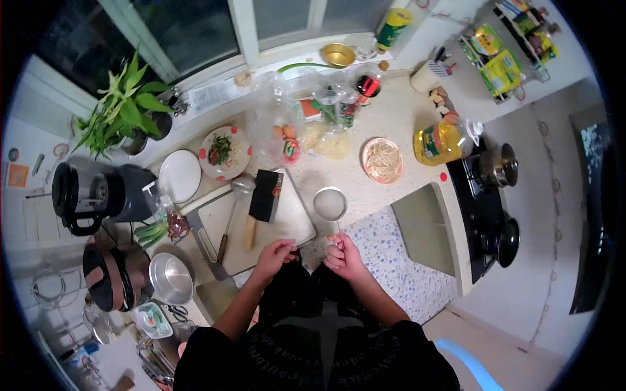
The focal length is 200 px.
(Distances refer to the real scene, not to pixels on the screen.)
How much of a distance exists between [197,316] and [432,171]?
4.032 ft

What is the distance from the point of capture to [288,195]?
28.39 inches

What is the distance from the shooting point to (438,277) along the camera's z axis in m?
1.634

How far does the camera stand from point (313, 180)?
2.474 feet

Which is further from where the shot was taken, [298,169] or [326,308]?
[298,169]

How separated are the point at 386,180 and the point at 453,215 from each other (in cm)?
43.6

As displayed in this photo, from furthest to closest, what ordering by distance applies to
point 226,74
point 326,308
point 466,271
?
point 466,271 → point 226,74 → point 326,308

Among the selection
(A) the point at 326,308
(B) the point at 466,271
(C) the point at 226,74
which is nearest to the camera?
(A) the point at 326,308

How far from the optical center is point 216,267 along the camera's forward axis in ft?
2.181

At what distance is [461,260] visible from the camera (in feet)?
2.601

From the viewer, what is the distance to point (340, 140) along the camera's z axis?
70.6cm

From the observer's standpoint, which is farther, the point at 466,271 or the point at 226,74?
the point at 466,271

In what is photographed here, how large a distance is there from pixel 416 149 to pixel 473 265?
76.7 cm

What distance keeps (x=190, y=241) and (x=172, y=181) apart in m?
0.251

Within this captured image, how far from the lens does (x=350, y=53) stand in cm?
61.5

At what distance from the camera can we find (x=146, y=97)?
0.967 ft

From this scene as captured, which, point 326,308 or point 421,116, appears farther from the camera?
point 421,116

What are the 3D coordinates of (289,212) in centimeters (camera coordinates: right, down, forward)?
(-6.5, 7.4, 70.9)

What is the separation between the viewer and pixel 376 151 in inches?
28.64

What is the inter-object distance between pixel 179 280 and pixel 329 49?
1.072 meters

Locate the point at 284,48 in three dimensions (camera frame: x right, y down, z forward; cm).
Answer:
(-8.2, -49.4, 56.8)

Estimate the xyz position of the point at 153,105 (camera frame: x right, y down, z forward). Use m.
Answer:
(-0.339, -0.188, 0.313)

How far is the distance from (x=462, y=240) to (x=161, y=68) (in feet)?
4.802
